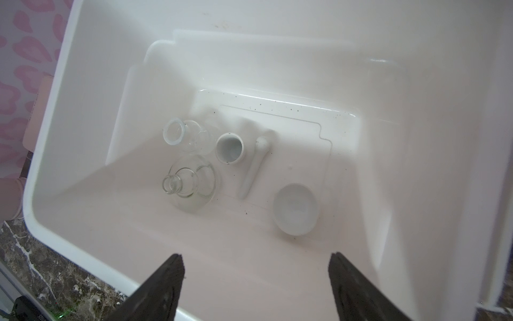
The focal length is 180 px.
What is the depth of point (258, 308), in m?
0.13
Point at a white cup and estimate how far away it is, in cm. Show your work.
Position in the image: (230, 151)
Edges: (215, 148), (244, 148)
Size in the image = 244 − 215 = 29 px
Real size ≈ 4.3 cm
Depth = focal length × real size ÷ size in the image = 180 × 4.3 ÷ 29 = 26.7 cm
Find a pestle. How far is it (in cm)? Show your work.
Position in the image: (262, 146)
Edges: (245, 197), (265, 137)
Size in the image = √((265 − 245)² + (197 − 137)²) = 63 px
Real size ≈ 9.3 cm
Depth = focal length × real size ÷ size in the image = 180 × 9.3 ÷ 63 = 26.6 cm
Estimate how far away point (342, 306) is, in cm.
8.1
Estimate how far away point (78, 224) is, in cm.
16.8
